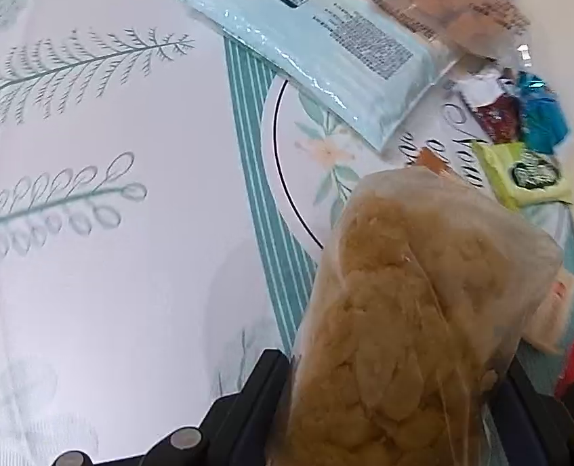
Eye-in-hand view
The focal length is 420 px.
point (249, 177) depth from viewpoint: 0.200 m
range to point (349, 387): 0.089 m
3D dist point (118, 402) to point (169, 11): 0.212 m
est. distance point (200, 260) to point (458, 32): 0.187 m
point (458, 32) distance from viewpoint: 0.205 m
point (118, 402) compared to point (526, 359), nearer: point (118, 402)
